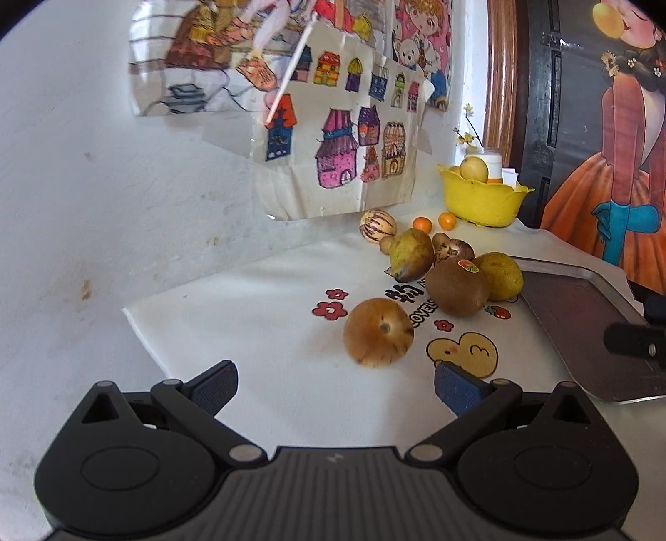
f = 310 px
Q1. depth from camera for the point at (106, 324)
No need to be exact. Don't use digits.
A1. Twenty-four centimetres

Q2. depth from camera for the point at (542, 295)
No need to be exact. Don't use digits.
A2. Thirty-four centimetres

Q3. depth from camera for the point at (597, 311)
No need to be exact. Don't use digits.
A3. Thirty centimetres

Q4. depth from camera for the point at (326, 388)
No need to be exact. Don't use digits.
A4. Twenty centimetres

Q5. depth from camera for the point at (170, 526)
No need to be exact. Don't use digits.
A5. Three centimetres

Q6. depth from camera for the point at (358, 115)
No need to be exact. Don't use digits.
A6. Thirty-nine centimetres

Q7. What distance separates the point at (555, 352) from the camera? No need to be exact. Don't use digits.
A7. Twenty-four centimetres

Q8. How far is it from the point at (170, 526) over to the point at (106, 324)? No need to be exact. Don't use digits.
A8. Twenty-nine centimetres

